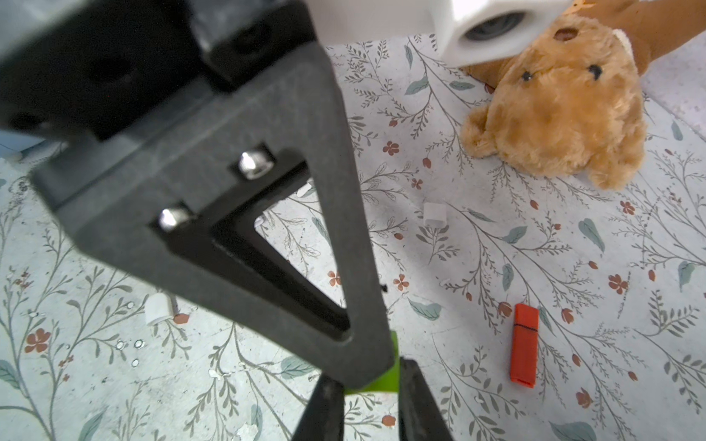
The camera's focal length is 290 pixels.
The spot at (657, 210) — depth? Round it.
27 cm
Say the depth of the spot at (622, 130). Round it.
21 cm
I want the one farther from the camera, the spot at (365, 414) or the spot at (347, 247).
The spot at (365, 414)
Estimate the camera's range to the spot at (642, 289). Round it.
24 cm
